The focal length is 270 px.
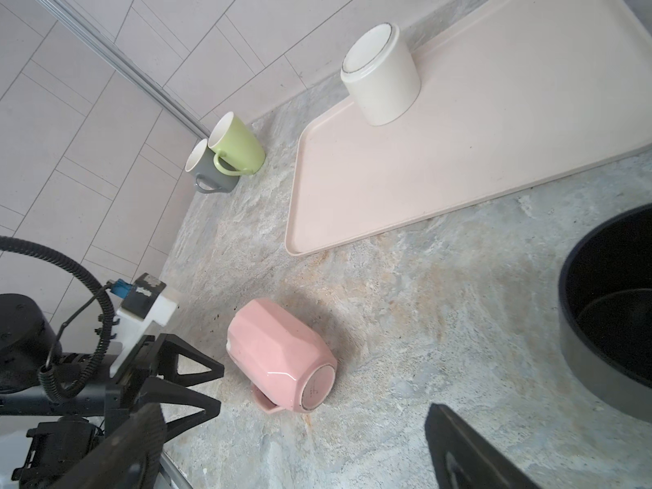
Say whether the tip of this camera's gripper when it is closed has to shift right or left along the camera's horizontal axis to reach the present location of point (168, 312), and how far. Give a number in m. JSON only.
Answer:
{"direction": "left", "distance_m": 0.151}

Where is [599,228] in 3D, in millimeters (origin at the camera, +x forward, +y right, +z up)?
(150, 130, 7)

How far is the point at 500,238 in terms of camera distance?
0.266 meters

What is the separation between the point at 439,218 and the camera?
30.7 cm

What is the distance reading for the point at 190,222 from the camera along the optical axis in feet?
2.395

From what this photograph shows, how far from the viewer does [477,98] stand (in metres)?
0.343

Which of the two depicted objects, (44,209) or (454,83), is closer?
(454,83)

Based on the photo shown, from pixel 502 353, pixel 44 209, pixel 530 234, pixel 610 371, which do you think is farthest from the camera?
pixel 44 209

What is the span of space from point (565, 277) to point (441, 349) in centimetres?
12.8

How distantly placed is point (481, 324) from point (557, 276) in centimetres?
6.3

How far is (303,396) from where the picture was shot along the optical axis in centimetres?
25.3

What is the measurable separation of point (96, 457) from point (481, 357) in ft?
0.830

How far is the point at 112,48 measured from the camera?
67.5 centimetres

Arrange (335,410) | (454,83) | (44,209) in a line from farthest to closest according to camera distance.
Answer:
(44,209)
(454,83)
(335,410)

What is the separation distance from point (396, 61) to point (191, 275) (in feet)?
1.743

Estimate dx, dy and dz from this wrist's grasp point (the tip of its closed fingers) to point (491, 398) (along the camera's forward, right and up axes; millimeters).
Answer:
(126, 134, -54)

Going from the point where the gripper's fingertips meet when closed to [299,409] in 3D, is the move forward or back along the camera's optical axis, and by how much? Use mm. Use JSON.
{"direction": "forward", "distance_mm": 162}

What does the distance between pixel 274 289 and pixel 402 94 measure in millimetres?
308

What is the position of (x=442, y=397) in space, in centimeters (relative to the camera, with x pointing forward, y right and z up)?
(23.5, 9.5, -11.9)

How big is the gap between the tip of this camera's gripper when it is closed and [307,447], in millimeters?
236

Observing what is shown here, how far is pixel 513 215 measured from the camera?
0.269 m

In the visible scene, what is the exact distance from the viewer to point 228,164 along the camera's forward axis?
58.6cm

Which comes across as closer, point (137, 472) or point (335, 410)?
point (137, 472)

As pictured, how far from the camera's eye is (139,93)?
75.7 cm

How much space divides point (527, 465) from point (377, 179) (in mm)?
294

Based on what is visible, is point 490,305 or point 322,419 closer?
point 490,305

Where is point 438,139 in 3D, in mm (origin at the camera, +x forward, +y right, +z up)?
(350, 130, 115)
